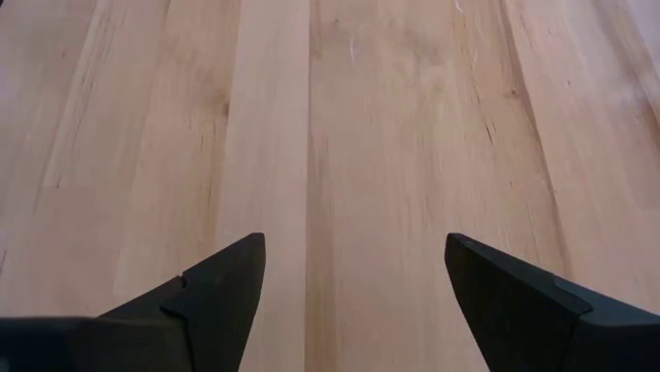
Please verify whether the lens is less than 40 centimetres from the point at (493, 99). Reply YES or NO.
YES.
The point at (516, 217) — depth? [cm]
Approximately 18.1 centimetres.
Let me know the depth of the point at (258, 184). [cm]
The point at (258, 184) sits about 17.9 centimetres away.
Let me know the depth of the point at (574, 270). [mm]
It's about 173 millimetres away.
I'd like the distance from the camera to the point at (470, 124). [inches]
Looks like 7.8 inches.
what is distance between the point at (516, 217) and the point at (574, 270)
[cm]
About 3.8 centimetres apart.
